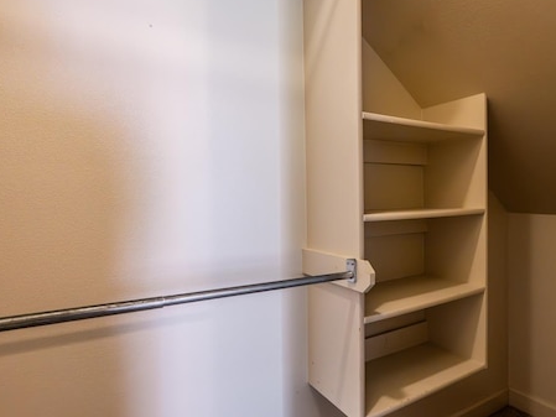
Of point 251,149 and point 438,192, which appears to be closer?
point 251,149

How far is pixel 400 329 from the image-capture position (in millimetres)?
1479

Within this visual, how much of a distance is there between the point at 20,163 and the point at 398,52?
1.43 metres

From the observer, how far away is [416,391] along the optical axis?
1.12 metres

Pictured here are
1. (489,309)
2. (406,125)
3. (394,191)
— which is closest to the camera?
(406,125)

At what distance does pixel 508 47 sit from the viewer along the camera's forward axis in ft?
3.54

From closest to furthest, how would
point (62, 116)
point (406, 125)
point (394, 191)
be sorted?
1. point (62, 116)
2. point (406, 125)
3. point (394, 191)

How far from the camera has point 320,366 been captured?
3.86 feet

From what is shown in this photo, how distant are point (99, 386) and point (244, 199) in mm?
705

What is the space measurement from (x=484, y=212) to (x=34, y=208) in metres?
1.60

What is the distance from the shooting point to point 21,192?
892 mm

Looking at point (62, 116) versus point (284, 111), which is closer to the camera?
point (62, 116)

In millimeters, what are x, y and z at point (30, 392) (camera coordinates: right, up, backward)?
(-662, -498, -909)

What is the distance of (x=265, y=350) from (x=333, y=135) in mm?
824

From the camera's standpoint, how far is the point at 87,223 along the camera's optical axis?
951 millimetres

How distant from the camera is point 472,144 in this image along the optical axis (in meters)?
1.33

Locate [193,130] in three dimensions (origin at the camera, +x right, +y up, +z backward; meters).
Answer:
(-0.27, 0.26, -1.06)

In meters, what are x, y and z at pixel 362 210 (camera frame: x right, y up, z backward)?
(0.27, -0.01, -0.98)

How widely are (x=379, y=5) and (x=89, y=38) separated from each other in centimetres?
104

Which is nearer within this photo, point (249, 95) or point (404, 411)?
point (249, 95)

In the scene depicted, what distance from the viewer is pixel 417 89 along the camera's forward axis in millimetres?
1469

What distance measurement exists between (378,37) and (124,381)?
1.61 meters

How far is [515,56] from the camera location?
42.8 inches
